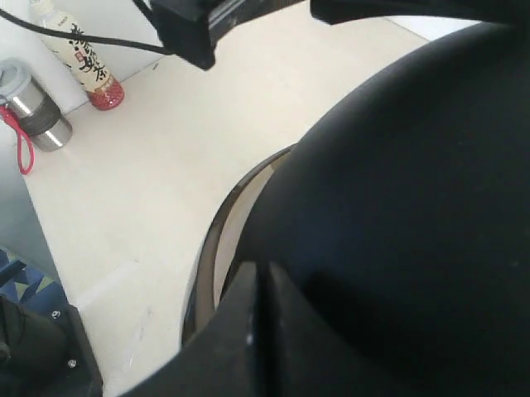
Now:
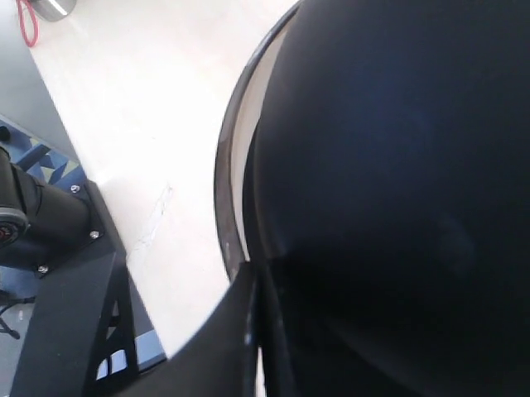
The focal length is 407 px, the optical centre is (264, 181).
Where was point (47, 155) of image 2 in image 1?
[23, 270]
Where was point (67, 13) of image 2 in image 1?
[62, 145]
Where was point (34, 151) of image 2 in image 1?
[9, 267]
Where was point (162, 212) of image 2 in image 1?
[141, 337]
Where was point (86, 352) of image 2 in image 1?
out of view
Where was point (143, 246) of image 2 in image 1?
[120, 374]
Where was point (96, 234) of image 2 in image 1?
[73, 363]
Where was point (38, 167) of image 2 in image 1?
[12, 283]
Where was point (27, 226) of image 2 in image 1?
[8, 357]
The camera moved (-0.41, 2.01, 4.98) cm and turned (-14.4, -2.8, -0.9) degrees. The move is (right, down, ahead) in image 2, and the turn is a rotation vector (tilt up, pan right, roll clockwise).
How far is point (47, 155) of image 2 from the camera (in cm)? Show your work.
Match in image 1: (23, 270)
Lens distortion: small
Without the rotation = (23, 270) rotated by (14.4, 2.8, 0.9) degrees = (53, 162)
Parallax in y = 162 − 155 = 7 px, too small to triangulate
Depth ≈ 152.1 cm
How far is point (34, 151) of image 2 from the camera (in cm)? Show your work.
Match in image 1: (9, 267)
Lens distortion: small
Without the rotation = (9, 267) rotated by (14.4, 2.8, 0.9) degrees = (40, 159)
Parallax in y = 159 − 151 = 8 px, too small to triangulate
Depth ≈ 149.0 cm
